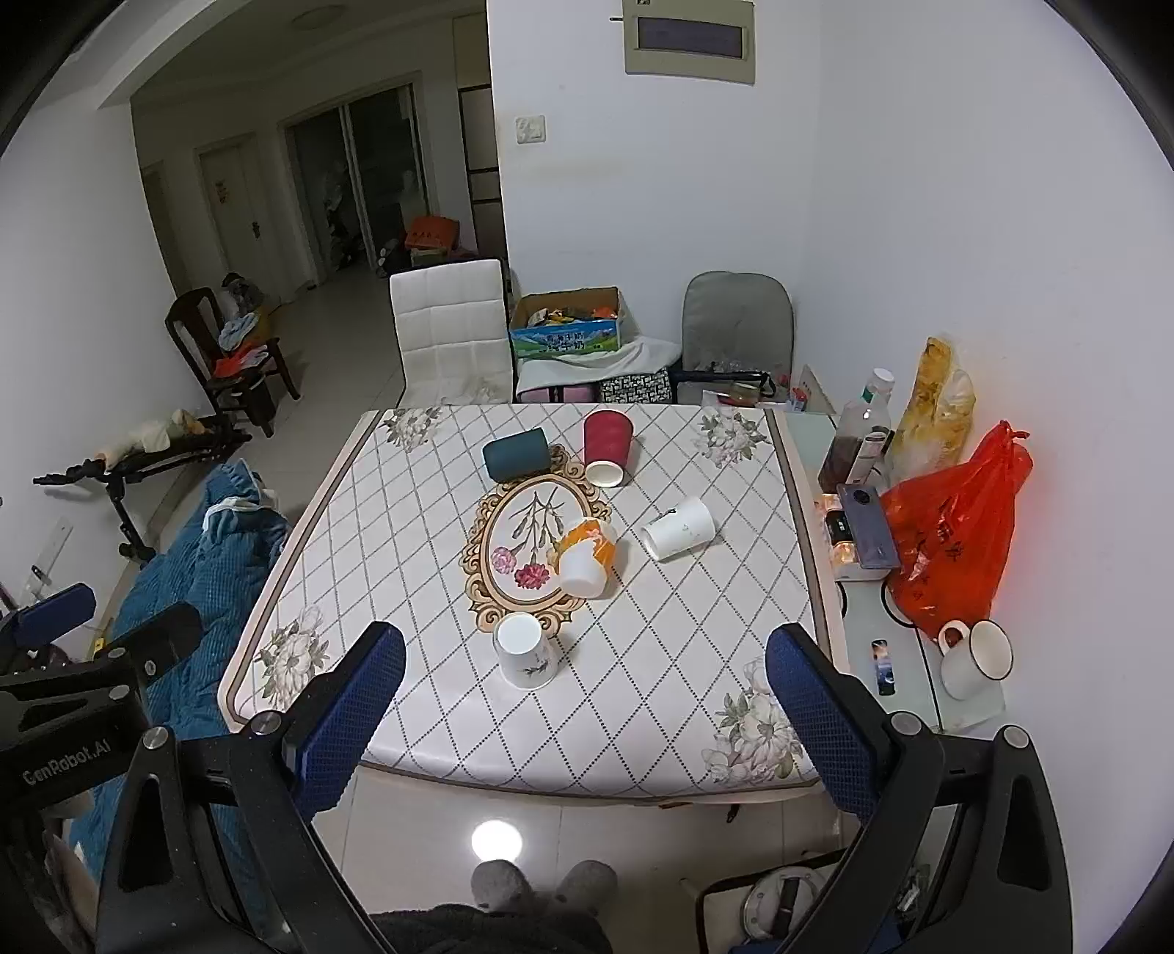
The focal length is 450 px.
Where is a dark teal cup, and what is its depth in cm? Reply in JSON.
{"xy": [516, 453], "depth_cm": 72.1}
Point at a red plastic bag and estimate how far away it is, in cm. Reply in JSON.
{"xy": [951, 525], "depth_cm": 45.6}
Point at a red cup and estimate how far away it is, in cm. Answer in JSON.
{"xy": [607, 446], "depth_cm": 71.2}
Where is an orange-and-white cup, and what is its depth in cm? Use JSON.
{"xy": [585, 556], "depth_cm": 56.5}
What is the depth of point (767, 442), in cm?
80.2
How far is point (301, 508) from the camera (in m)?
1.743
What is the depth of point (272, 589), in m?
0.608
